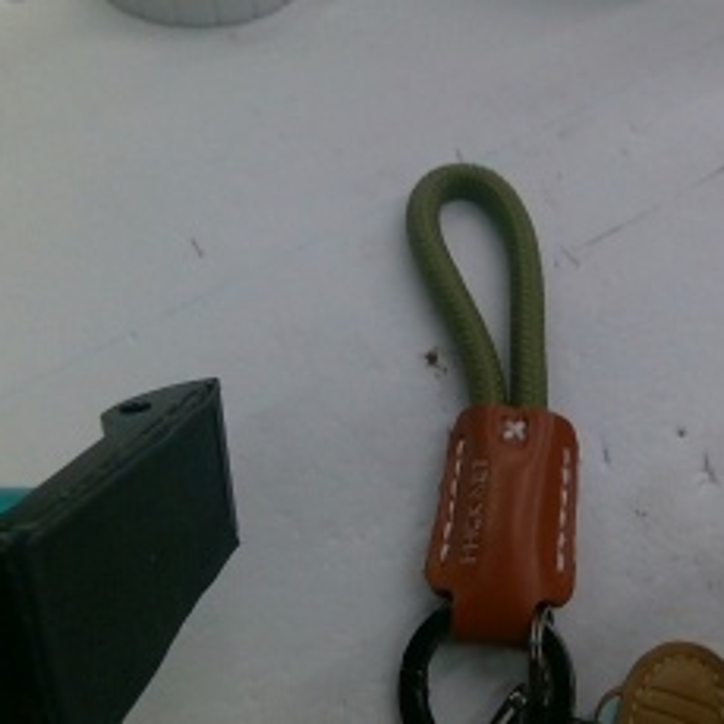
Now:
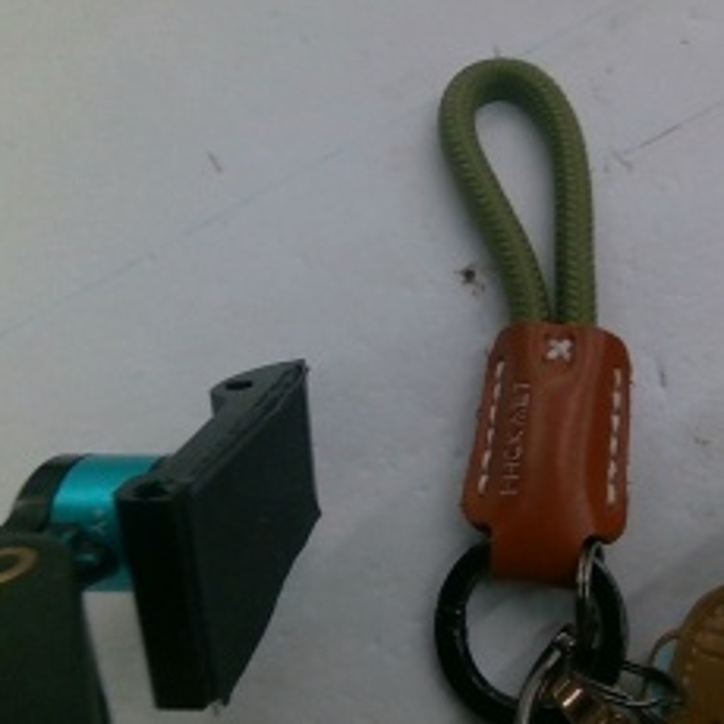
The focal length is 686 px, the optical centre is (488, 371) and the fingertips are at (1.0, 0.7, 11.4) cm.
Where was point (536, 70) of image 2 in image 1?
[494, 175]
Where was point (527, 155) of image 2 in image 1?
[486, 251]
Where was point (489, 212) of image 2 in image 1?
[452, 303]
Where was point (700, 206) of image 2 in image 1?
[639, 300]
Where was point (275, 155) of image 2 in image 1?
[254, 243]
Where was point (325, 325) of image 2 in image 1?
[298, 402]
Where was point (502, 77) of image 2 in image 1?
[463, 180]
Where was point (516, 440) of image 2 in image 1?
[476, 512]
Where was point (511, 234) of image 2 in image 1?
[471, 323]
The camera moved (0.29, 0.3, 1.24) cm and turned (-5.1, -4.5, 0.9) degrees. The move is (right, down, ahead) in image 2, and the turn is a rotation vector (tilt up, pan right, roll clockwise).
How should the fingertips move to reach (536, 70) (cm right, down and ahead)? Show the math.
Match in image 1: (494, 175)
Lens distortion: small
Without the rotation = (494, 175) rotated by (5.1, 4.5, -0.9) degrees = (545, 106)
Shift in y = 106 - 70 = 36 px
Pixels from centre = 106 - 371 = -265 px
Depth = (focal length * move down - pixels from centre * move ahead) / shift = (686 * 0.3 - (-265) * 1.24) / 36 = (205.8 - (-328.6)) / 36 = 534.4 / 36 = 14.8 cm
Right of the camera = (x - centre x) * depth / focal length = (536 - 488) * 14.8 / 686 = 1.0 cm
Down from the camera = (y - centre y) * depth / focal length = (70 - 371) * 14.8 / 686 = -6.5 cm
From the fingertips = (right, down, depth) - fingertips = (1.0, -6.5, 14.8) - (1.0, 0.7, 11.4) = (0.0, -7.2, 3.4) cm
Between the fingers? no
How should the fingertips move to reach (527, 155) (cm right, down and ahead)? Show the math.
Match in image 1: (486, 251)
Lens distortion: small
Without the rotation = (486, 251) rotated by (5.1, 4.5, -0.9) degrees = (538, 186)
Shift in y = 186 - 155 = 31 px
Pixels from centre = 186 - 371 = -185 px
Depth = (focal length * move down - pixels from centre * move ahead) / shift = (686 * 0.3 - (-185) * 1.24) / 31 = (205.8 - (-229.4)) / 31 = 435.2 / 31 = 14.0 cm
Right of the camera = (x - centre x) * depth / focal length = (527 - 488) * 14.0 / 686 = 0.8 cm
Down from the camera = (y - centre y) * depth / focal length = (155 - 371) * 14.0 / 686 = -4.4 cm
From the fingertips = (right, down, depth) - fingertips = (0.8, -4.4, 14.0) - (1.0, 0.7, 11.4) = (-0.2, -5.1, 2.6) cm
Between the fingers? no
